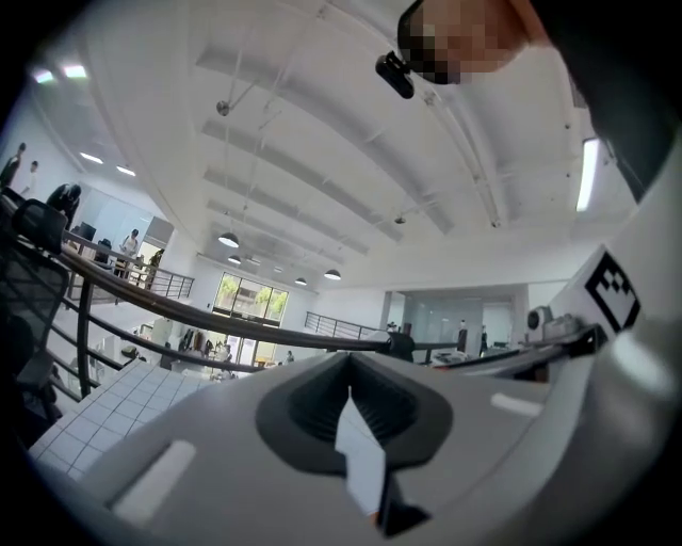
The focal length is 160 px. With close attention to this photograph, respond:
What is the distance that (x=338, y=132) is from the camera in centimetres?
184.9

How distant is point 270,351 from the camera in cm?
522.3

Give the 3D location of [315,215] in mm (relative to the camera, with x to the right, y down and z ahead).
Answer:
(-815, -1614, 4390)

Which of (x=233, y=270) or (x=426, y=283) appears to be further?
(x=233, y=270)

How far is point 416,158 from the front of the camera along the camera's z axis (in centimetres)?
217.4

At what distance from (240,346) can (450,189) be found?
23.882ft

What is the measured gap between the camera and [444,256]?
3757mm

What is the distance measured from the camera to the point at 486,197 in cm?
207.2

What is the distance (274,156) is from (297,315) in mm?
5371

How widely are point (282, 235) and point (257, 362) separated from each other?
466.5 centimetres

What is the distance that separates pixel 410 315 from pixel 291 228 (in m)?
4.899

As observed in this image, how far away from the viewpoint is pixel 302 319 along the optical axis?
6.200 m

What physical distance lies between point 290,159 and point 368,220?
2.253m

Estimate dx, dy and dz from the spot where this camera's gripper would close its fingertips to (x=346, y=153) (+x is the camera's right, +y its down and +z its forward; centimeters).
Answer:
(3.2, -213.8, 230.9)

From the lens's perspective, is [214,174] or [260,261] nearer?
[214,174]

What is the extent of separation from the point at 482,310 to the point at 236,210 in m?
8.103

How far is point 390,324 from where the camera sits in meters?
4.908

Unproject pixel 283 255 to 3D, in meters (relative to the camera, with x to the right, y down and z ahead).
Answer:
(-2.399, -0.676, 6.103)

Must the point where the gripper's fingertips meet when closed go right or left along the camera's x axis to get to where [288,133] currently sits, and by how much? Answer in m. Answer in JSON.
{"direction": "left", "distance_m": 0.976}

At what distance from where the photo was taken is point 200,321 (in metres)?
0.543

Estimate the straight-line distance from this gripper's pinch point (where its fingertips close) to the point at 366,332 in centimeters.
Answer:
502.4

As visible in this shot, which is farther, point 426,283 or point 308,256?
point 308,256

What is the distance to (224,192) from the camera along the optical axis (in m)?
3.534

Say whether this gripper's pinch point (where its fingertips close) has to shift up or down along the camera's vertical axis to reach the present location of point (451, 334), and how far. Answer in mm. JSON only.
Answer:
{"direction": "down", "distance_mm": 1820}

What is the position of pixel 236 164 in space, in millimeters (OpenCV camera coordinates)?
(-2467, -2453, 2829)

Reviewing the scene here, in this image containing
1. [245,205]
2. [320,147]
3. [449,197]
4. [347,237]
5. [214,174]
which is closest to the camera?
[320,147]

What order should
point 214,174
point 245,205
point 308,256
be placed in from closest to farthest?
point 214,174
point 245,205
point 308,256
